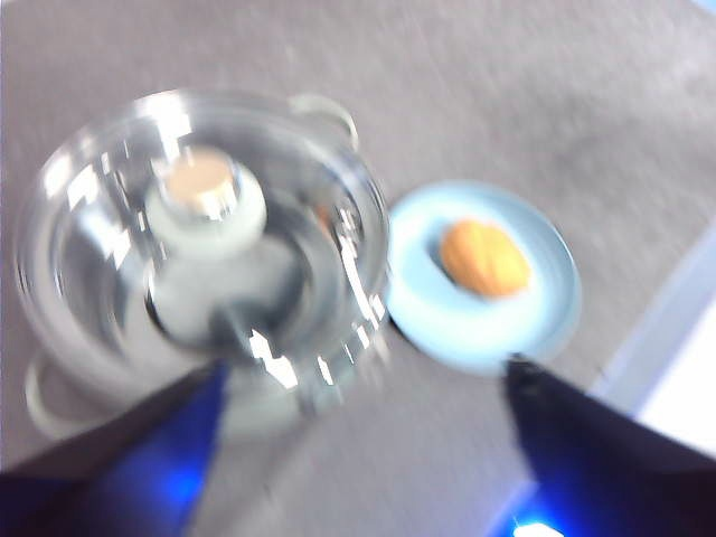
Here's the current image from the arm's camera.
Operator: Find the left/right offset of the lid at <199, 228> relative to the tips of the gripper. Answer in cm.
Robot: Left by 10 centimeters.
Operator: how far is the lid at <199, 228> in front of gripper along the direction its pointing
Answer in cm.
Robot: 18 centimeters.
